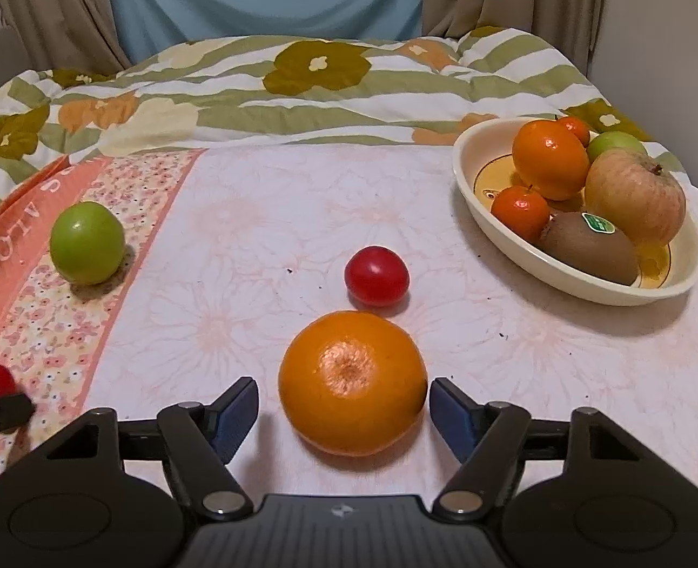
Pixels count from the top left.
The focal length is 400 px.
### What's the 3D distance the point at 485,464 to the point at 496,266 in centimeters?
Somewhere around 18.3 centimetres.

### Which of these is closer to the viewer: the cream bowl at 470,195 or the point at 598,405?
The point at 598,405 is nearer the lens.

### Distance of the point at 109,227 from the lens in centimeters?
I'd estimate 22.0 centimetres.

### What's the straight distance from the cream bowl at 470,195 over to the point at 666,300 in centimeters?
roughly 15.8 centimetres

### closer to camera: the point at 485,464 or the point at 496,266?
The closer one is the point at 485,464.

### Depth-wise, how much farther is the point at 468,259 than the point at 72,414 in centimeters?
The point at 468,259 sits 6.7 centimetres further back.

